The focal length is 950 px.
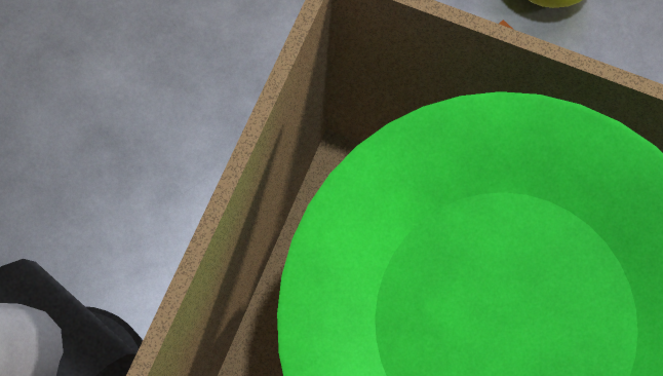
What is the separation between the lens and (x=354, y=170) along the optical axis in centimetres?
52.7

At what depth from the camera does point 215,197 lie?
0.490m

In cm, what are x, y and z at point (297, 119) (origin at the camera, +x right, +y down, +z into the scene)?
(-2.1, -4.3, 59.4)

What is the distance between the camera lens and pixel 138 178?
725 millimetres

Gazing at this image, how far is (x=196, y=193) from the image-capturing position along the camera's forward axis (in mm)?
722

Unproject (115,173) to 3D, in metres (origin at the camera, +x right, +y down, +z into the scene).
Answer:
(-0.163, -0.011, 0.726)

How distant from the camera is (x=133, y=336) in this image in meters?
0.651

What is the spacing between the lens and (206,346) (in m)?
0.587

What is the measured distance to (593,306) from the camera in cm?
49.1

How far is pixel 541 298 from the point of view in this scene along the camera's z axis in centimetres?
50.1

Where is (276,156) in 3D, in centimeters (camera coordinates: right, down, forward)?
(-3.3, -1.9, 57.3)

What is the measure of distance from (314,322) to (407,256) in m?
0.064

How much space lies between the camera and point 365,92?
25.70 inches
